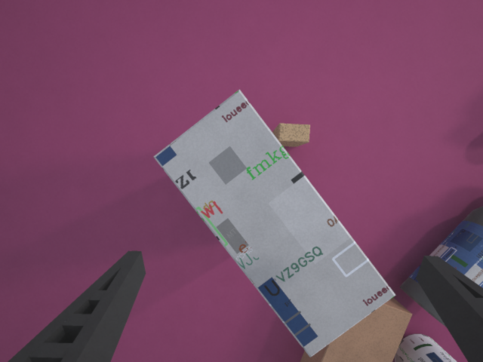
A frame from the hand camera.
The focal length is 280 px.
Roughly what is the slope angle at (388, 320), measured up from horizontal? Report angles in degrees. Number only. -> 0
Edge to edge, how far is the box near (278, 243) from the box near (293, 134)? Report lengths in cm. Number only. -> 2.3
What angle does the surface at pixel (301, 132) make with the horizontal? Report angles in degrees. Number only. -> 0
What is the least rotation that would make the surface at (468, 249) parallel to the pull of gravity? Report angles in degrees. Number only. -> 39
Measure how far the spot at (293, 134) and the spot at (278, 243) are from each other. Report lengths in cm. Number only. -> 16.5
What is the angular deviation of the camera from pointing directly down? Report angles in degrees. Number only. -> 3
